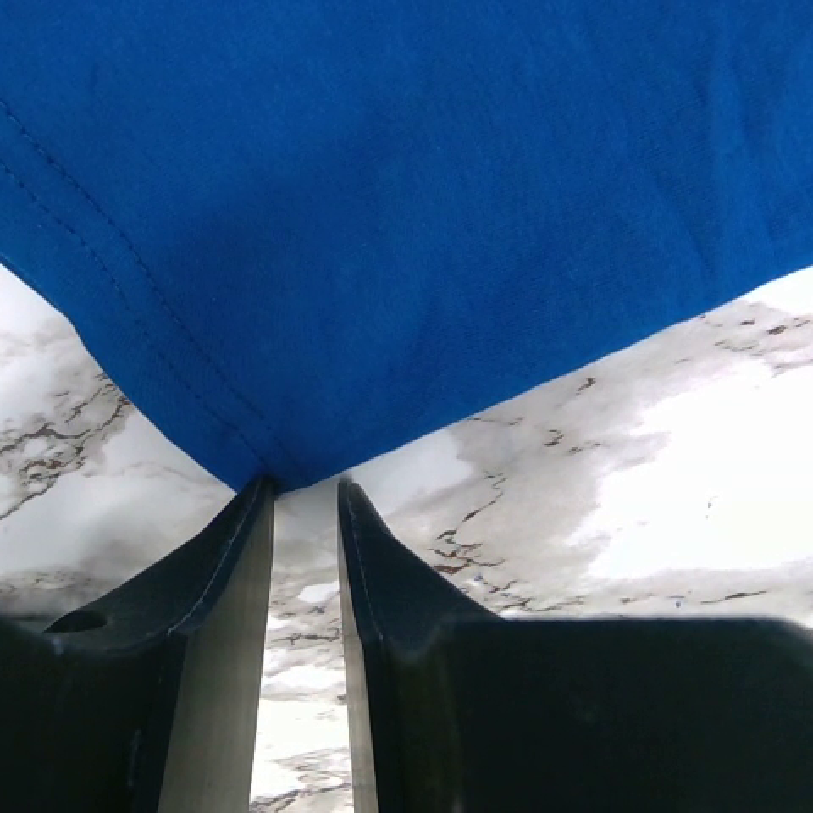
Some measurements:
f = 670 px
How far does the arm still need to advance before the fingertips are even with the blue cloth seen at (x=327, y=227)? 1.7 cm
